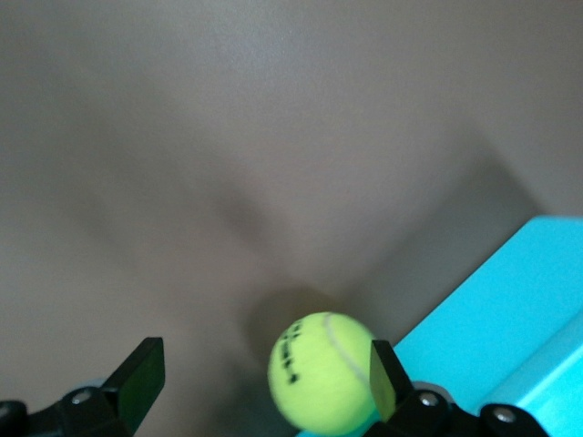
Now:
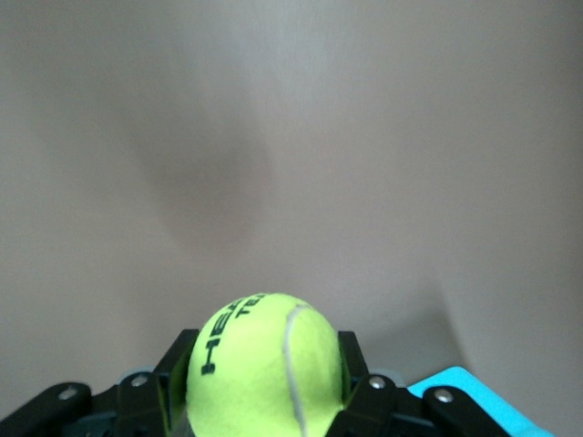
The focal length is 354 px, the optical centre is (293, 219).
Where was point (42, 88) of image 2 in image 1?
out of view
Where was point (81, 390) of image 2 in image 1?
on the gripper
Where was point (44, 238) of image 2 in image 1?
[26, 246]
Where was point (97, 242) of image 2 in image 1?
[82, 228]
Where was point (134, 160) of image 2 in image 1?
[78, 123]
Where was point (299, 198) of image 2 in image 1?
[271, 86]
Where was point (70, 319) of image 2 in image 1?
[92, 321]
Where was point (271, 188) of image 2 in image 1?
[237, 89]
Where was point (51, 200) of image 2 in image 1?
[15, 203]
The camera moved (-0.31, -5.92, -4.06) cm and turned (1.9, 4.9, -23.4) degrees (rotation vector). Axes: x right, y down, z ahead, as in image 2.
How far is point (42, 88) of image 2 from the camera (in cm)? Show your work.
Same point in image 1: out of view, so can't triangulate
Depth by eye ≈ 22.7 cm
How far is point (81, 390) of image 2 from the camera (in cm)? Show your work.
Same point in image 1: it moves with the camera, so can't triangulate
Depth by eye ≈ 10.8 cm
